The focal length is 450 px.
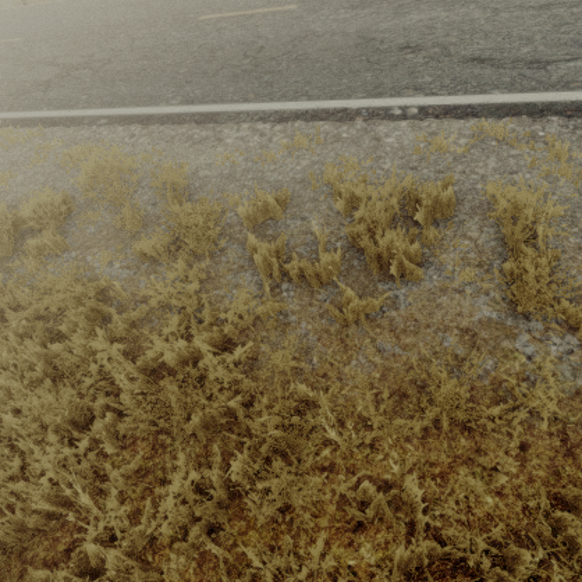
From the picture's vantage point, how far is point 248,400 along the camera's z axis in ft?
12.4

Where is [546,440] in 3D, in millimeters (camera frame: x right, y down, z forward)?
(1717, 996, 3229)

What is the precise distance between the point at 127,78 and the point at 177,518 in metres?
7.49

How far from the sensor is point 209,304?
13.9 ft

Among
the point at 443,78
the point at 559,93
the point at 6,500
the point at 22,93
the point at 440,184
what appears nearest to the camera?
the point at 6,500

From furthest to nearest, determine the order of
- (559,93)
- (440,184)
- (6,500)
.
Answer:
(559,93)
(440,184)
(6,500)

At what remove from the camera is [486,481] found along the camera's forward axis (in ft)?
10.4

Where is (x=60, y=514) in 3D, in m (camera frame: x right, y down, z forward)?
(-1.77, 1.69, 3.44)

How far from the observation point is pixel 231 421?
12.1 ft

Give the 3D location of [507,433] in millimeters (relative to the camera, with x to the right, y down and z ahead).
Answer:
(1493, 976, 3295)

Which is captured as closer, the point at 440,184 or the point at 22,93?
the point at 440,184

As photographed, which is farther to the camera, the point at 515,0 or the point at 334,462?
the point at 515,0

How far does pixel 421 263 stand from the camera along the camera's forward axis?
4.18 m

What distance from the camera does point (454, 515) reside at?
3067 mm

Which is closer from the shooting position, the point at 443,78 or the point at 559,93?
the point at 559,93

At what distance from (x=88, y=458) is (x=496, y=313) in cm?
344

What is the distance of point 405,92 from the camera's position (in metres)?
5.83

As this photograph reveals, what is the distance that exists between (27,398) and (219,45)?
274 inches

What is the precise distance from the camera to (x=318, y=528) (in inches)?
123

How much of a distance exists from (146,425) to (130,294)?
1.49 meters

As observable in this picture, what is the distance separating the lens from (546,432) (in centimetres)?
325

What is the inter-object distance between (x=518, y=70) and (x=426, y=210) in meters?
2.93

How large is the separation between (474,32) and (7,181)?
7363mm
